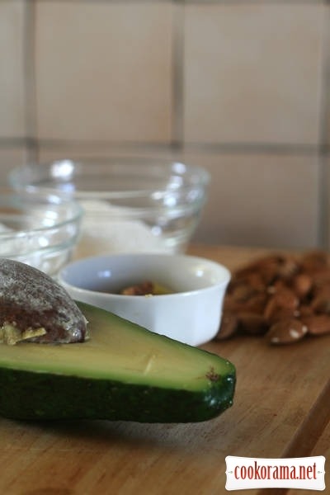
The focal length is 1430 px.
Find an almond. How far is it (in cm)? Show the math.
Location: (286, 332)
Edges: (266, 337), (306, 327)
Size in the image = √((306 - 266)² + (337 - 327)²) = 41 px
True size ≈ 2.5 cm
Depth = focal length × true size / size in the image = 1430 × 2.5 / 41 = 87.2 cm
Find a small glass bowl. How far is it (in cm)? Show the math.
Location: (126, 200)
Edges: (9, 179), (199, 215)
Size in the image = √((199 - 9)² + (215 - 179)²) = 193 px
True size ≈ 13.4 cm
Depth = focal length × true size / size in the image = 1430 × 13.4 / 193 = 99.3 cm
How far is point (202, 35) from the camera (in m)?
1.174
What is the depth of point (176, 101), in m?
1.195
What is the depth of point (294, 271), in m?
0.963
